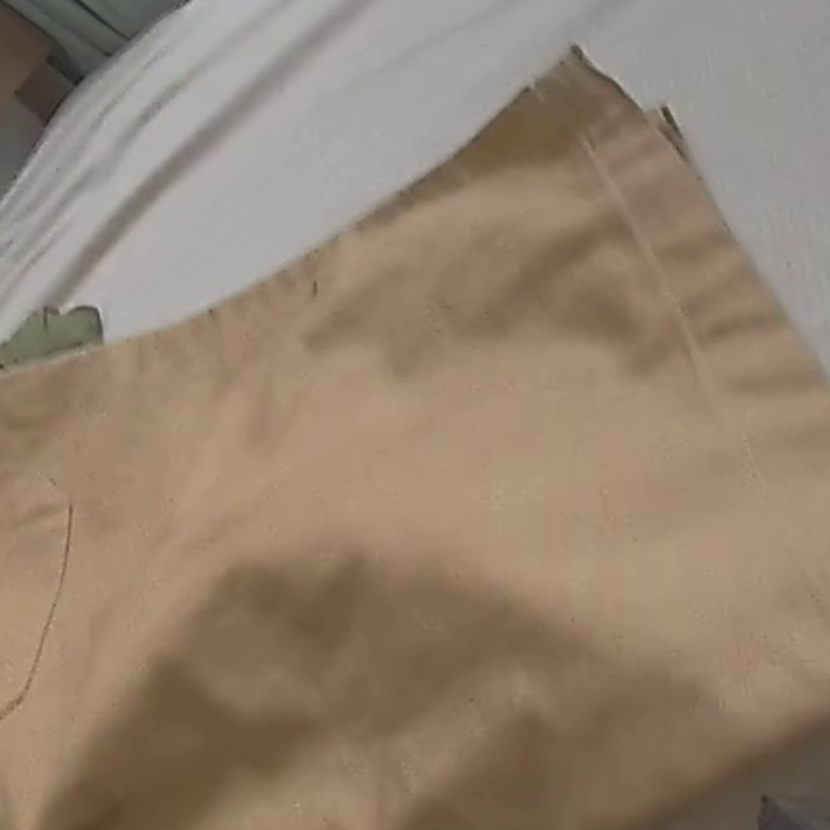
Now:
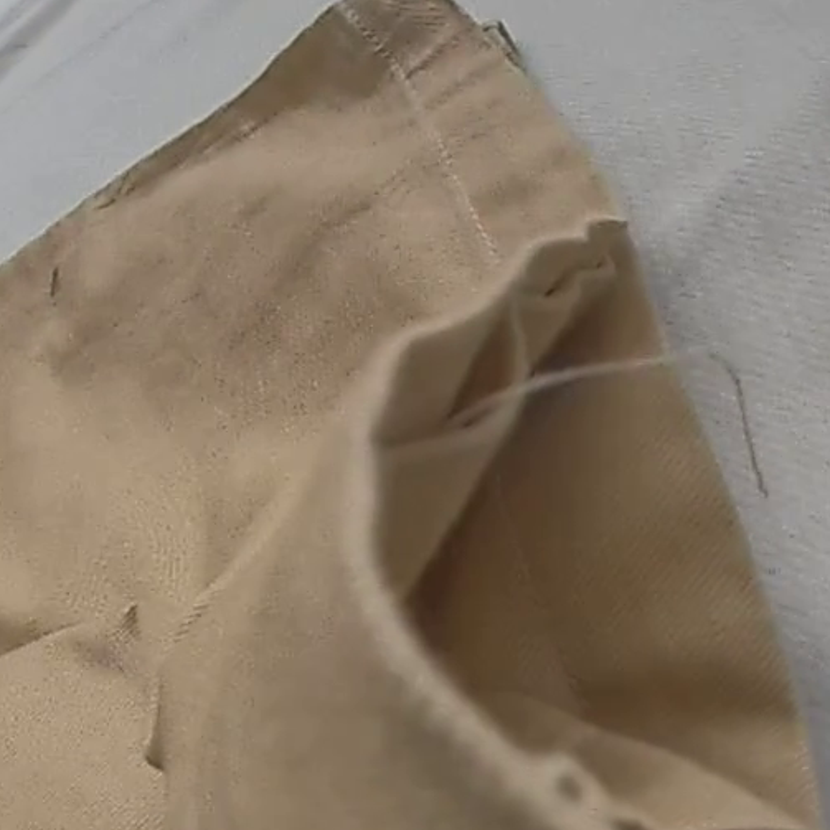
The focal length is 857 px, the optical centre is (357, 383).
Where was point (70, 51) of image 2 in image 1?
[375, 51]
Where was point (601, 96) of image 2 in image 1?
out of view
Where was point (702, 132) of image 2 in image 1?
out of view
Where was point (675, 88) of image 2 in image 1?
out of view
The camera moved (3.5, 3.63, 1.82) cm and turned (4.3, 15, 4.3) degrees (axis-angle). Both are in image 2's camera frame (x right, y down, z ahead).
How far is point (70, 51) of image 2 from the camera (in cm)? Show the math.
Same point in image 1: (375, 51)
Lens distortion: too large to triangulate
Depth ~ 44.5 cm
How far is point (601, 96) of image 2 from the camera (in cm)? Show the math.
Same point in image 1: out of view, so can't triangulate
Depth ~ 16.5 cm
